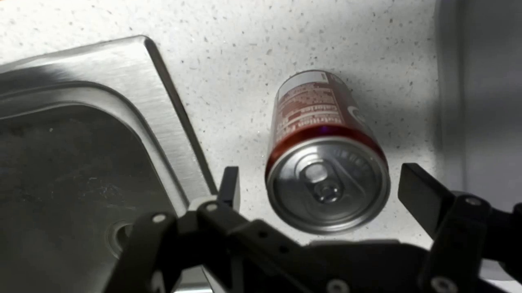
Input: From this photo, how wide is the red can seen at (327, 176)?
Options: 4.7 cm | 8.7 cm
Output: 4.7 cm
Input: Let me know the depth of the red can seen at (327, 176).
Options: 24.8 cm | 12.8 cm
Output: 12.8 cm
